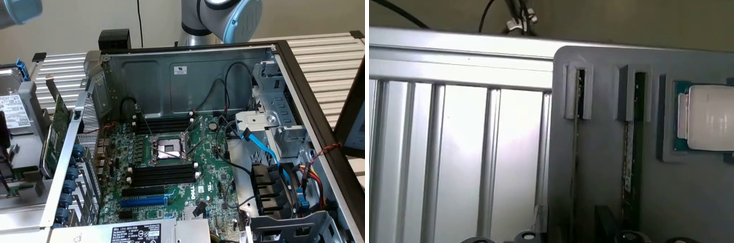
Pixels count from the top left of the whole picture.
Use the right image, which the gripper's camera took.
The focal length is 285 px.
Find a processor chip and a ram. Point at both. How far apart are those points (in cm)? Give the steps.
Processor chip: pixel (715, 118), depth ~ 18.2 cm
Ram: pixel (629, 161), depth ~ 18.5 cm
Offset in the image plane ~ 6.2 cm
Depth offset = 18.5 - 18.2 = 0.3 cm
Distance = sqrt(offset in the image plane**2 + depth offset**2) = sqrt(6.2**2 + 0.3**2) = 6.2 cm
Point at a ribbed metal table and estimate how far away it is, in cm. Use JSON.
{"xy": [428, 168], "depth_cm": 20.0}
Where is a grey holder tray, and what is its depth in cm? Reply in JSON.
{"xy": [694, 220], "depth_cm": 19.3}
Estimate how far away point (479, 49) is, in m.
0.202
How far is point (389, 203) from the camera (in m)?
0.198
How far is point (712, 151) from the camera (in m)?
0.194
